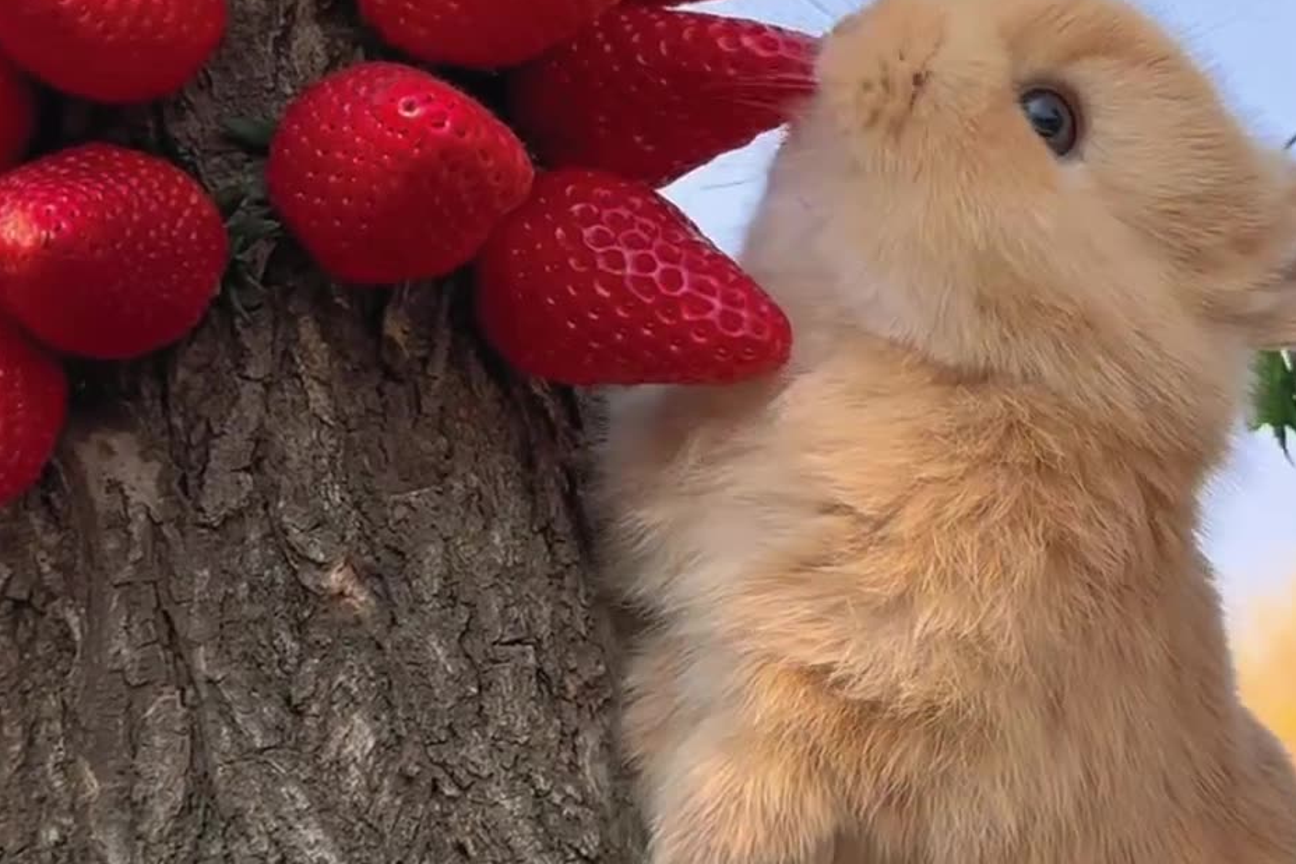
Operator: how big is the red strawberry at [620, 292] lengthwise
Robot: Approx. 4.3 centimetres.
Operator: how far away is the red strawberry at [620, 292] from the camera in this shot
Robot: Approx. 35.7 centimetres.
